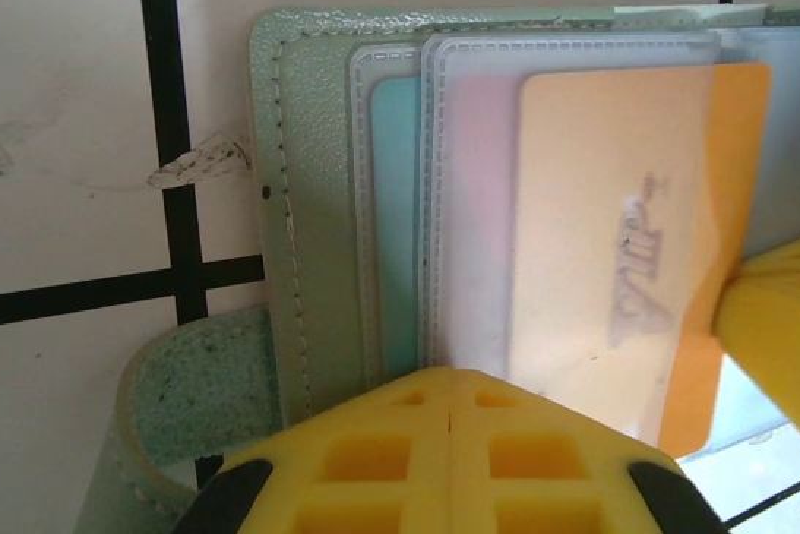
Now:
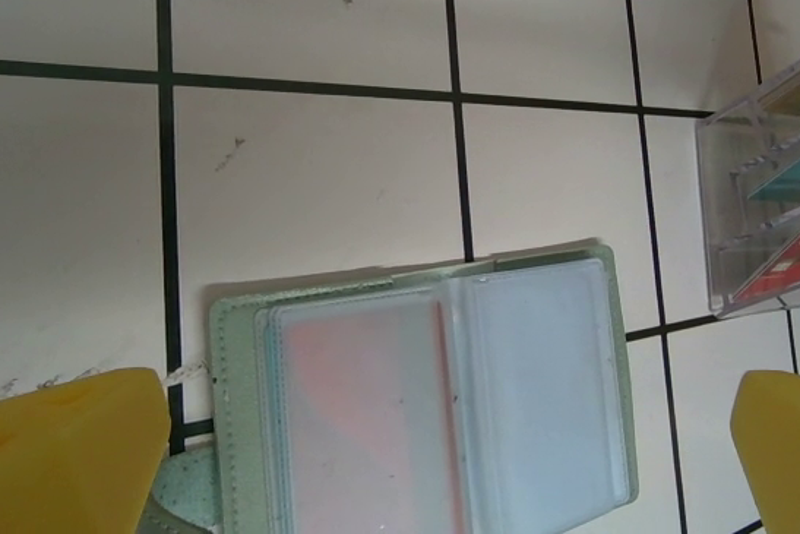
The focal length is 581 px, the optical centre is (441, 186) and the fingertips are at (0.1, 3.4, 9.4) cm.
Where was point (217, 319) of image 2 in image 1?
[267, 56]
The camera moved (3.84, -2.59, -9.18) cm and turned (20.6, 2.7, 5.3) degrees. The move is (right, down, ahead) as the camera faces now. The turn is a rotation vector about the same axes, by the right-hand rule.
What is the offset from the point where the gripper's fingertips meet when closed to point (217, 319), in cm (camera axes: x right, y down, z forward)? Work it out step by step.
In image 1: (267, 56)
Lens distortion: small
With the camera's turn undone = (267, 56) rotated by (-20.6, -2.7, -5.3) degrees = (237, 285)
Shift in y = 285 − 319 = -34 px
Pixels from centre = 285 − 186 = 99 px
Depth = (focal length × move down − pixels from centre × move ahead) / shift = (581 × (-2.59) − 99 × (-9.18)) / (-34) = (-1504.79 − (-908.82)) / (-34) = -595.97 / (-34) = 17.5 cm
Right of the camera = (x − centre x) × depth / focal length = (217 − 441) × 17.5 / 581 = -6.7 cm
Down from the camera = (y − centre y) × depth / focal length = (319 − 186) × 17.5 / 581 = 4.0 cm
From the fingertips = (right, down, depth) − fingertips = (-6.7, 4.0, 17.5) − (0.1, 3.4, 9.4) = (-6.8, 0.6, 8.1) cm
Between the fingers? no
